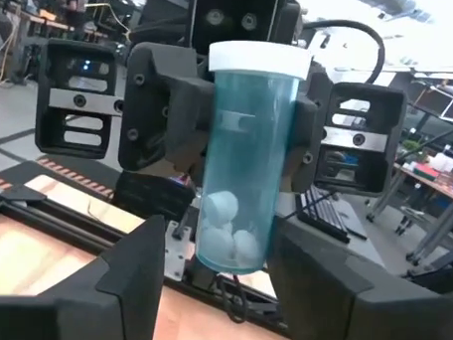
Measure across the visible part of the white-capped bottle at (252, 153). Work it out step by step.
Actual size ≈ 6.3 cm
Edges: (244, 273), (260, 42)
Apparent size = sqrt((260 - 244)^2 + (273 - 42)^2) = 232 px
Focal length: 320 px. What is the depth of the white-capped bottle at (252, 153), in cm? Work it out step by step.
Depth = focal length * actual size / apparent size = 320 * 6.3 / 232 = 8.7 cm
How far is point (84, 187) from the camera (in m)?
2.407
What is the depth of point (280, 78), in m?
0.080
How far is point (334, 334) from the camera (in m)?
0.065
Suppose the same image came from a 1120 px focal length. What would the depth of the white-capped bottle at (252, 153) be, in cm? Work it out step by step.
Depth = focal length * actual size / apparent size = 1120 * 6.3 / 232 = 30.4 cm
